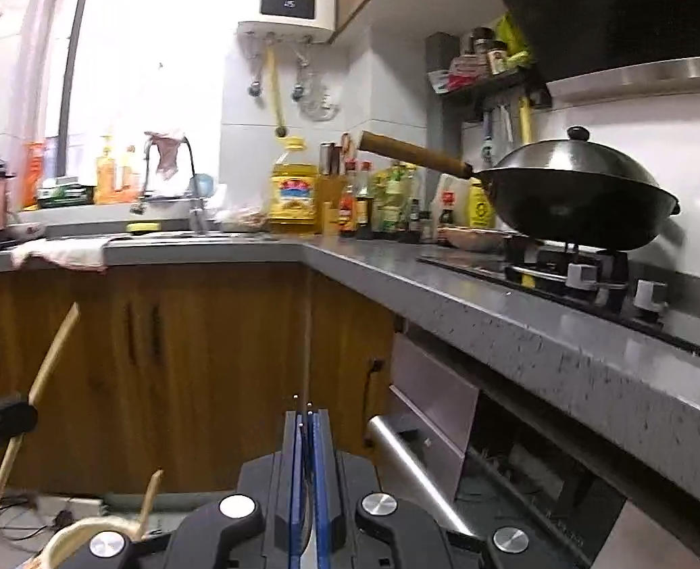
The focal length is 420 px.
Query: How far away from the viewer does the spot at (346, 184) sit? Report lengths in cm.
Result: 129.9 centimetres, roughly.
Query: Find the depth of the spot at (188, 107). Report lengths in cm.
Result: Maybe 137.9 centimetres.
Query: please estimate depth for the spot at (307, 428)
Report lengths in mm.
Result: The camera is 112 millimetres from the spot at (307, 428).
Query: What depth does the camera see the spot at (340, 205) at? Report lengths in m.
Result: Maybe 1.362 metres.
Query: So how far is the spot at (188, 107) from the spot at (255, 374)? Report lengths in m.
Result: Looks like 1.036 metres.
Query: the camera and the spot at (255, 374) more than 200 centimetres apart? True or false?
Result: false
